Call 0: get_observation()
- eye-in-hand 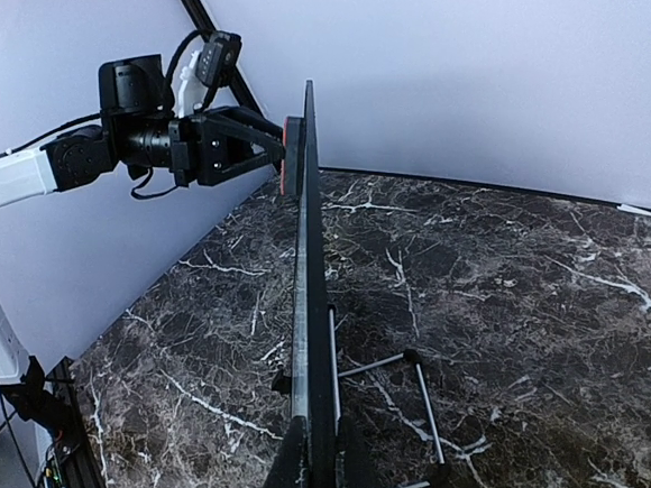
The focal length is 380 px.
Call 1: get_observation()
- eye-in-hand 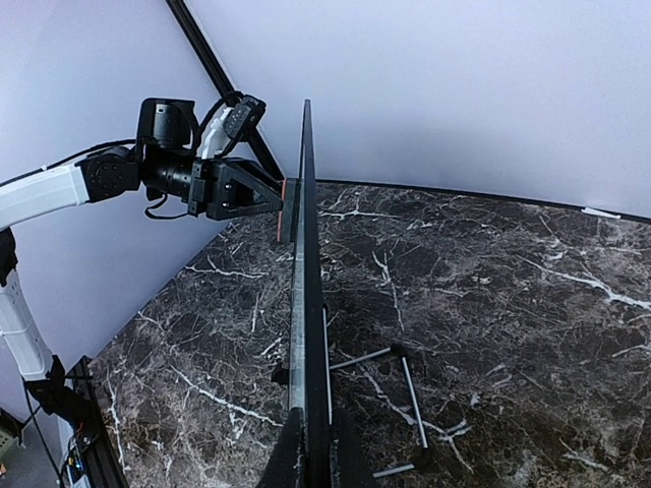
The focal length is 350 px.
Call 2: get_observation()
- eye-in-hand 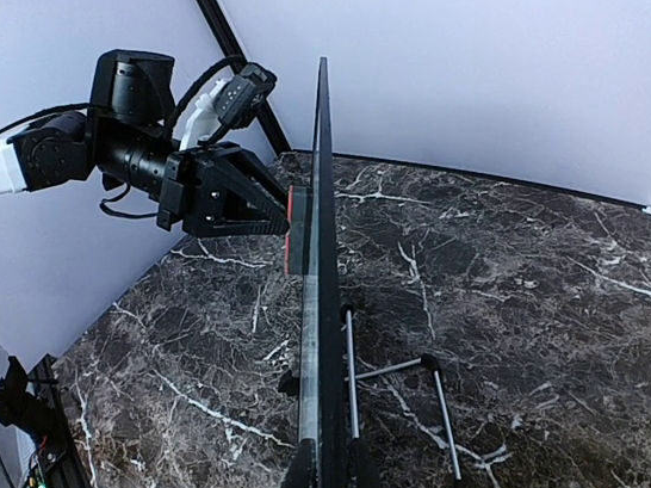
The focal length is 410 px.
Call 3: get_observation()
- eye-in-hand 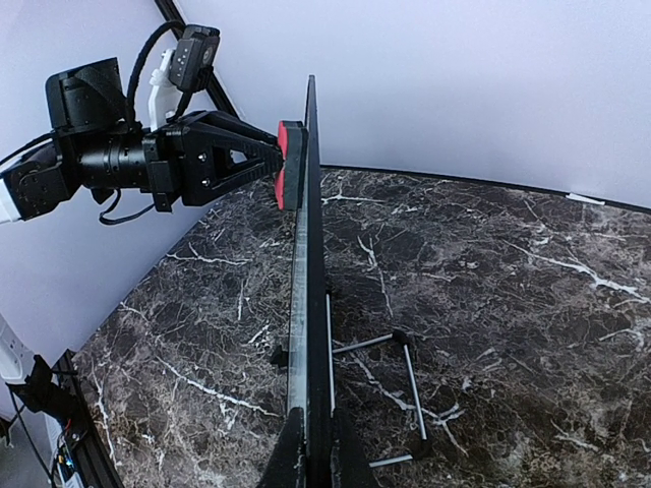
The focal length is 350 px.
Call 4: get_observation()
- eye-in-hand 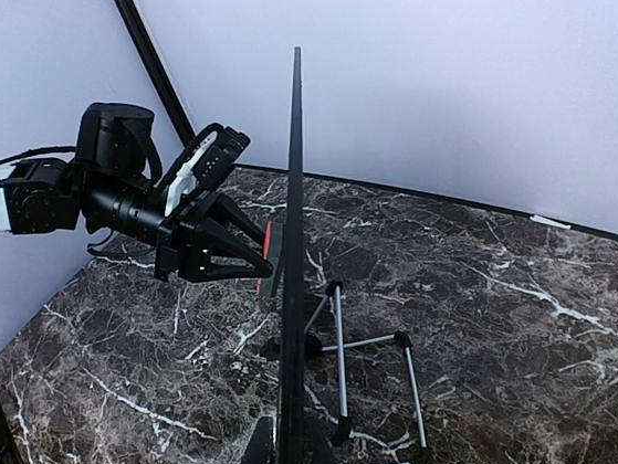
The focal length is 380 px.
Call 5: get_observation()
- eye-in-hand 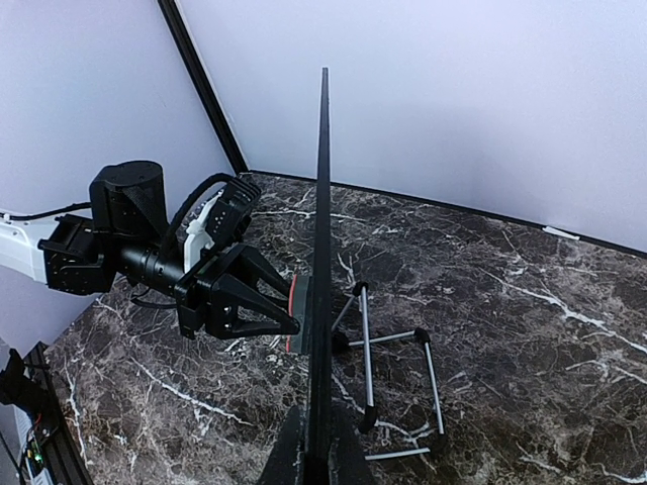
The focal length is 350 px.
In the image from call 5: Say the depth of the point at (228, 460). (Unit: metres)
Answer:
roughly 0.35 metres
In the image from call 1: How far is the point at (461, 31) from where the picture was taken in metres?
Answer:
roughly 0.40 metres
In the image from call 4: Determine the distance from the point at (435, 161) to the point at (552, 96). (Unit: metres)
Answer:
roughly 0.22 metres
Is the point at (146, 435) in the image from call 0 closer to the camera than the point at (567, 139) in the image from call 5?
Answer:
nope
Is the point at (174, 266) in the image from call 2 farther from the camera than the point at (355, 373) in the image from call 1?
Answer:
yep
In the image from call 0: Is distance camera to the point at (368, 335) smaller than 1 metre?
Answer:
yep
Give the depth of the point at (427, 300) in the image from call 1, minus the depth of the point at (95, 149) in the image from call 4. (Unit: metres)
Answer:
0.13 metres
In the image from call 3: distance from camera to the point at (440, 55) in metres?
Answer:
roughly 0.45 metres
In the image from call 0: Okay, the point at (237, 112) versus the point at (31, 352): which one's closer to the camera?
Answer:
the point at (237, 112)
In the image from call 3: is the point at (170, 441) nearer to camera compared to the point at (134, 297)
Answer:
yep
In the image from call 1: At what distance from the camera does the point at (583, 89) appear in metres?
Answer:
roughly 0.33 metres
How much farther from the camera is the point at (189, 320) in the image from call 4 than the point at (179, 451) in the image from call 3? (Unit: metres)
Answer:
0.13 metres
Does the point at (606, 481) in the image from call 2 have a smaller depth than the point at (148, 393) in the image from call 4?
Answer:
yep
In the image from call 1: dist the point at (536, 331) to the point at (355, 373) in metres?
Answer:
roughly 0.22 metres
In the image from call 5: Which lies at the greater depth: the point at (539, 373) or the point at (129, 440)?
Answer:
the point at (129, 440)
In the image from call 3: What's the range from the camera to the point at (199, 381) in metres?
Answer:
roughly 0.47 metres
